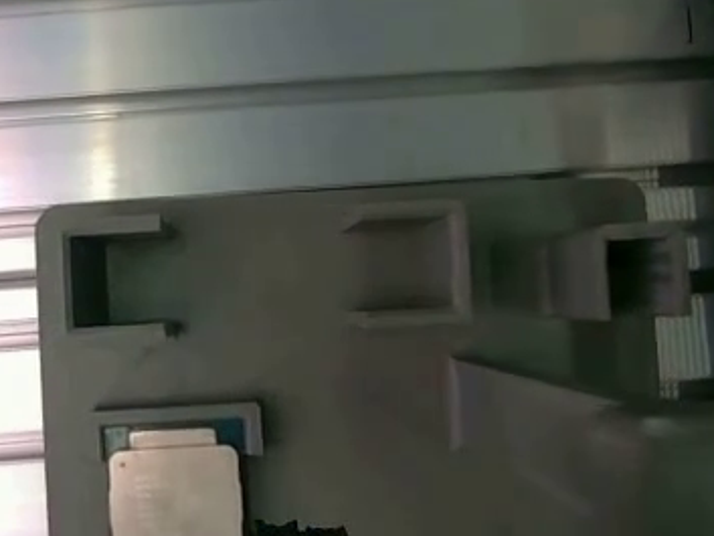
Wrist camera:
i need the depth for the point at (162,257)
27.4 cm or so.
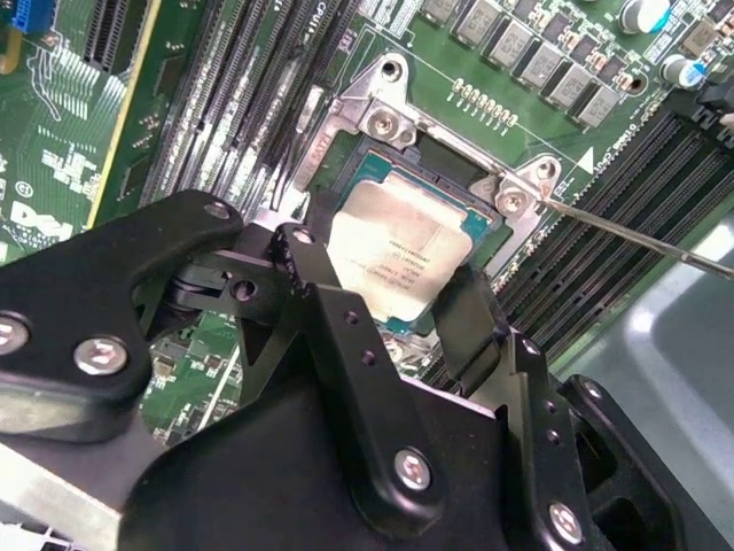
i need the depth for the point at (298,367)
9.1 cm or so.
